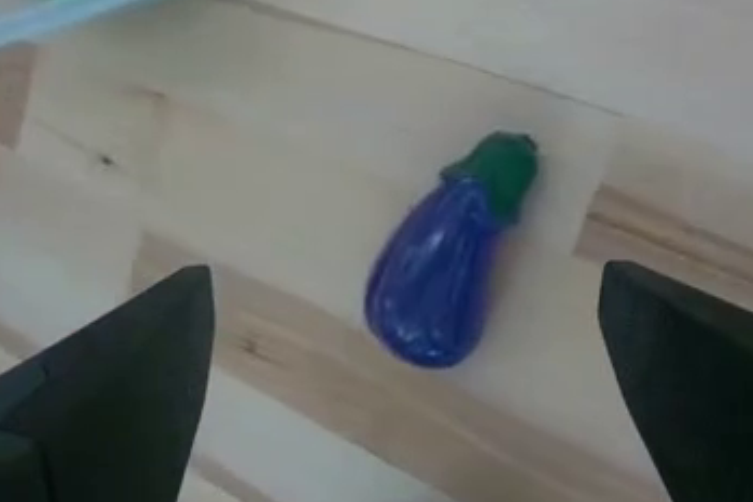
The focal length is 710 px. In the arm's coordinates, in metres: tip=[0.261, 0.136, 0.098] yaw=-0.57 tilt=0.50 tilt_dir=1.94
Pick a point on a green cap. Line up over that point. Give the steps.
Green cap: pixel (500, 163)
Spot straight below the gripper: (520, 214)
Gap right in the picture ≈ -0.006 m
Gap up in the picture ≈ 0.014 m
Picture right, in the arm's axes = (cos(yaw), sin(yaw)) = (cos(-0.57), sin(-0.57)) = (0.842, -0.540)
Picture up, in the arm's axes = (-sin(yaw), cos(yaw)) = (0.540, 0.842)
Move = gap right × picture right + gap up × picture up = -0.006 × (0.842, -0.540) + 0.014 × (0.540, 0.842) = (0.003, 0.015) m
New position = tip + move = (0.261, 0.136) + (0.003, 0.015) = (0.264, 0.151) m
Distance to move = √(0.003² + 0.015²) = 0.015 m
Lined up before the move (within 0.02 m)? 0.015 < 0.02, so yes
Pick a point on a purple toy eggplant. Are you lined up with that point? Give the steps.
Purple toy eggplant: pixel (429, 280)
Spot straight below the gripper: (520, 214)
Gap right in the picture ≈ -0.023 m
Gap up in the picture ≈ -0.020 m
Picture right, in the arm's axes = (cos(yaw), sin(yaw)) = (cos(-0.57), sin(-0.57)) = (0.842, -0.540)
Picture up, in the arm's axes = (-sin(yaw), cos(yaw)) = (0.540, 0.842)
Move = gap right × picture right + gap up × picture up = -0.023 × (0.842, -0.540) + (-0.020) × (0.540, 0.842) = (-0.030, -0.004) m
New position = tip + move = (0.261, 0.136) + (-0.030, -0.004) = (0.231, 0.132) m
Distance to move = √((-0.030)² + (-0.004)²) = 0.030 m
Lined up (within 0.02 m)? 0.030 ≥ 0.02, so no
